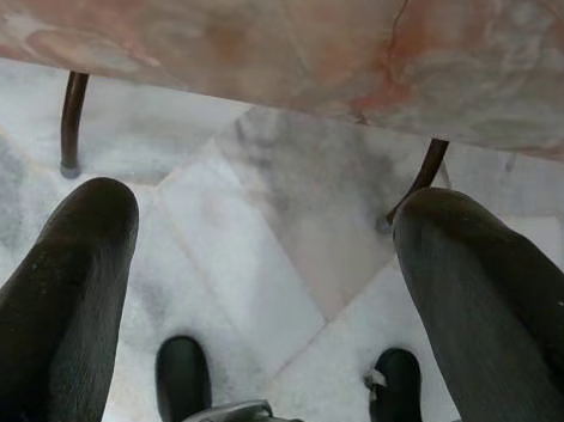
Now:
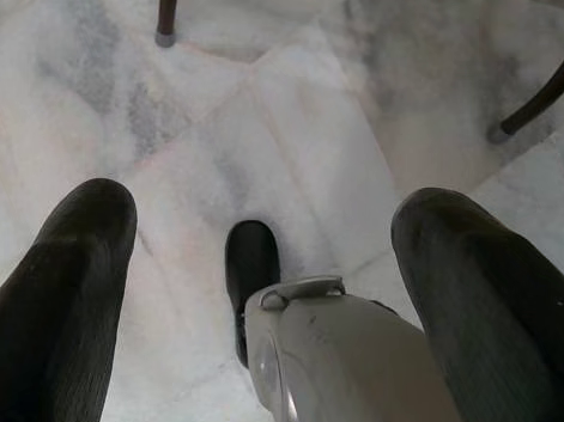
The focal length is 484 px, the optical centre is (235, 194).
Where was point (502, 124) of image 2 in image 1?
[387, 217]
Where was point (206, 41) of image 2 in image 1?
[110, 168]
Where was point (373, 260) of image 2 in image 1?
[292, 358]
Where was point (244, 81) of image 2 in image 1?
[151, 203]
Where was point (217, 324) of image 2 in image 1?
out of view
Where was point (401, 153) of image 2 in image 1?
[304, 253]
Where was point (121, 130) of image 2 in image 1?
hidden
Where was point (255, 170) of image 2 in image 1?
[170, 286]
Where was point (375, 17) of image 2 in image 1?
[264, 133]
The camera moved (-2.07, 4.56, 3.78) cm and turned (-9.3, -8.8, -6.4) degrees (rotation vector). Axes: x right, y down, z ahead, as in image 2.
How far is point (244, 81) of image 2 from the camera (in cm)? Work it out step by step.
Match in image 1: (151, 203)
Lens distortion: small
With the camera's turn undone = (151, 203) rotated by (9.3, 8.8, 6.4) degrees = (230, 119)
Disparity in y = 119 - 81 = 38 px
Pixels from centre = 119 - 194 = -75 px
Depth = (focal length * move down - pixels from centre * move ahead) / disparity = (484 * 4.56 - (-75) * 3.78) / 38 = (2207.04 - (-283.5)) / 38 = 2490.54 / 38 = 65.5 cm
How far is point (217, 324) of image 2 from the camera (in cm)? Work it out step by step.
Match in image 1: out of view, so can't triangulate
Depth by eye ≈ 64.3 cm
